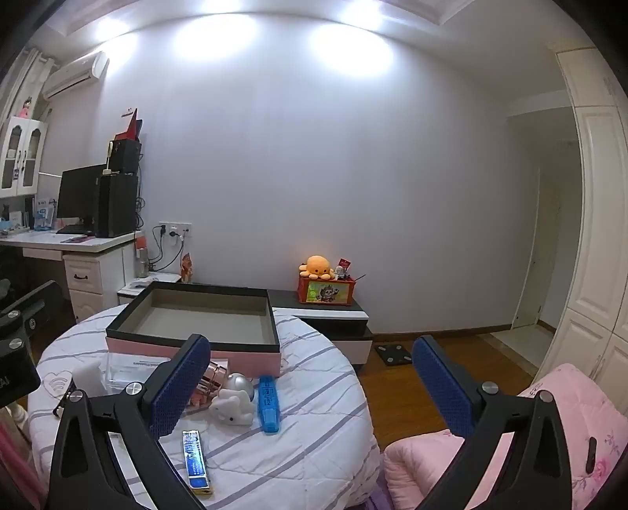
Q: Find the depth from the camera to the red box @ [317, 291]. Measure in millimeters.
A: 1438 millimeters.
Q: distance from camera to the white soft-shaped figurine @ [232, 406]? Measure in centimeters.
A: 23.4 centimeters.
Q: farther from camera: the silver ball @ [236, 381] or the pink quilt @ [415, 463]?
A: The pink quilt.
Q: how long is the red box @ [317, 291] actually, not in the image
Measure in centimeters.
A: 34.0 centimeters.
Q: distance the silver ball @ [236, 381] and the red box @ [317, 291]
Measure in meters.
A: 1.178 meters.
